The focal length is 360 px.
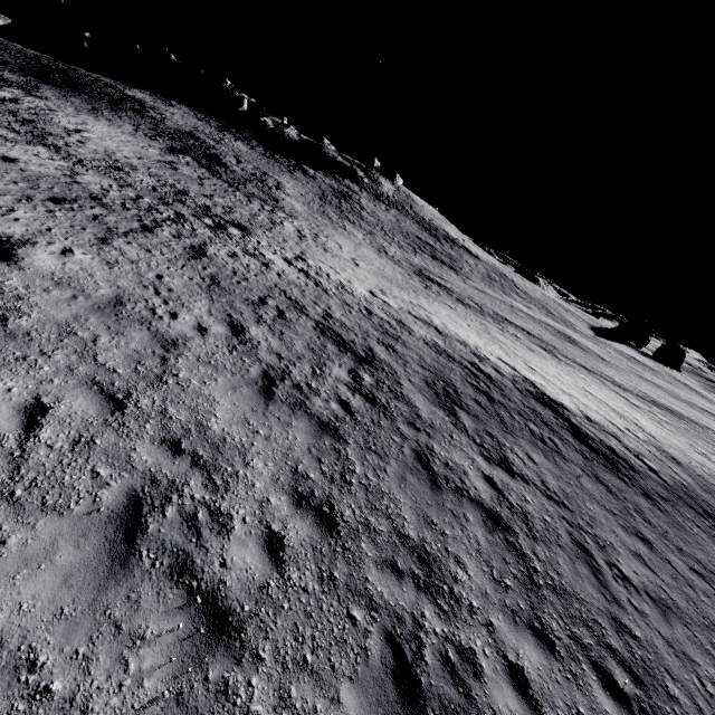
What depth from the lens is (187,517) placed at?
5.08 m

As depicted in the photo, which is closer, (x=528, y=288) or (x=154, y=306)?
(x=154, y=306)

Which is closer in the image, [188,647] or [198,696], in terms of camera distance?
[198,696]

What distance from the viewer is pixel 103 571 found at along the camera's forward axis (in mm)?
4184

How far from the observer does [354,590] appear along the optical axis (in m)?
5.29

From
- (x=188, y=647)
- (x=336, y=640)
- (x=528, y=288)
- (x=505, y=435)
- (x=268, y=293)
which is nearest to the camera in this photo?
(x=188, y=647)

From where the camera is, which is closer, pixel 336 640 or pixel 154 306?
pixel 336 640

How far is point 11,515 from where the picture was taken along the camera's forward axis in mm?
4219

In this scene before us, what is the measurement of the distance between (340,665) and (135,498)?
347cm

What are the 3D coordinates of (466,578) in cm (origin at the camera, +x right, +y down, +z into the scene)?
(192, 389, 630)

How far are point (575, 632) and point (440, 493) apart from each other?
10.4 feet

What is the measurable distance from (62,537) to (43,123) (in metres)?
31.7

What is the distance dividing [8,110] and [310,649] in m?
34.6

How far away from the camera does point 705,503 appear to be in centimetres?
1313

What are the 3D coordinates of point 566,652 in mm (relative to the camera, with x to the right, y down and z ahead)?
(3486, 4917, 5949)

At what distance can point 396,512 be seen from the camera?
6824mm

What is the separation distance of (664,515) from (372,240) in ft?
119

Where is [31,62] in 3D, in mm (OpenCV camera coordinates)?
(-37690, -34199, 41375)

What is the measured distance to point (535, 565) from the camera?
721 centimetres

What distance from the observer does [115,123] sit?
34375mm

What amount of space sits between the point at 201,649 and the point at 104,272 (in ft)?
30.3

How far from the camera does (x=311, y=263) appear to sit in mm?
20812

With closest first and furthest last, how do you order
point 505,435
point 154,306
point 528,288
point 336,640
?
point 336,640
point 154,306
point 505,435
point 528,288
